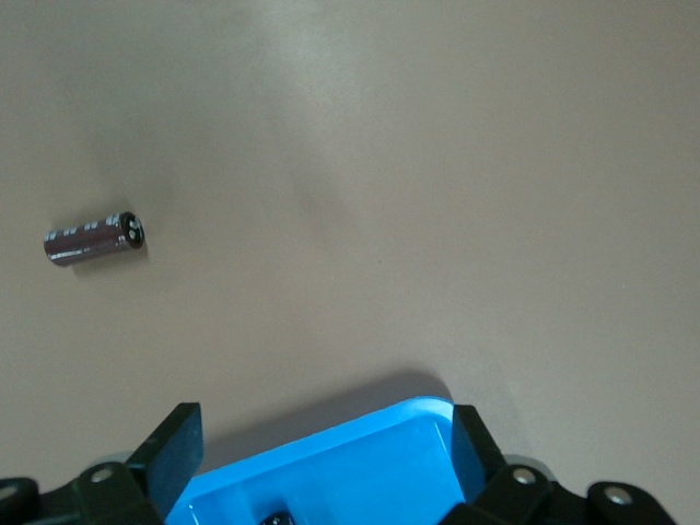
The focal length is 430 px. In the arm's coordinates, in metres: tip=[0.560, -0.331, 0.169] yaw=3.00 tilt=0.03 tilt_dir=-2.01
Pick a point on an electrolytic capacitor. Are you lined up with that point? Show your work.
Electrolytic capacitor: at (115, 234)
Spot straight below the gripper: (338, 333)
Error right in the image ~ -0.160 m
Error up in the image ~ 0.081 m
Image right, in the arm's axes = (cos(yaw), sin(yaw)) = (cos(3.00), sin(3.00)) = (-0.990, 0.141)
Image up, in the arm's axes = (-sin(yaw), cos(yaw)) = (-0.141, -0.990)
Move = error right * image right + error up * image up = -0.160 * (-0.990, 0.141) + 0.081 * (-0.141, -0.990) = (0.147, -0.103) m
Goal = tip + move = (0.560, -0.331) + (0.147, -0.103) = (0.707, -0.434) m
Length of the move = sqrt(0.147**2 + (-0.103)**2) = 0.179 m
Lined up (within 0.02 m)? 0.179 >= 0.02, so no
